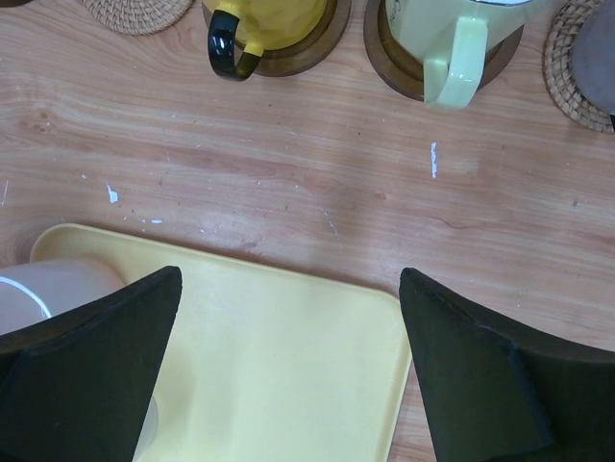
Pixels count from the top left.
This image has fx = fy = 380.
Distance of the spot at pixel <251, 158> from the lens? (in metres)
0.29 m
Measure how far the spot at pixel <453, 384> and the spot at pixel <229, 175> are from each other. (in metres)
0.23 m
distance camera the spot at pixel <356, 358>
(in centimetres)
29 cm
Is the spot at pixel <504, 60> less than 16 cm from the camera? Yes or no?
no
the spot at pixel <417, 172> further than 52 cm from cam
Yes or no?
no
